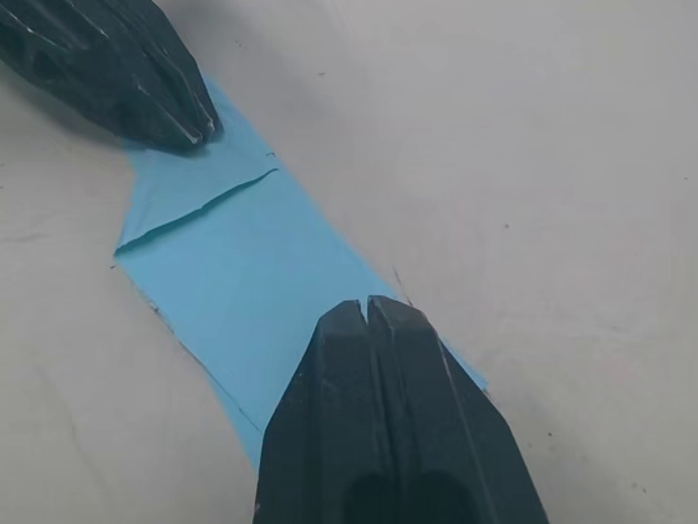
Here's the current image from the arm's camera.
Depth reading at point (320, 133)?
4.9 in

Could you estimate how far point (92, 183) is from the camera?
4.4 in

Which is the more distant of point (11, 414) and point (624, 306)?
point (624, 306)

If I'm looking through this camera, how far away is point (126, 180)?
4.5 in

Tell me if point (38, 367) is nearer to the camera than 3 in. (yes/no)
no

How far is point (471, 235) from me, looking through this camera?
4.5 in

What is the distance between point (126, 180) and point (38, 367), measured point to point?
1.8 in

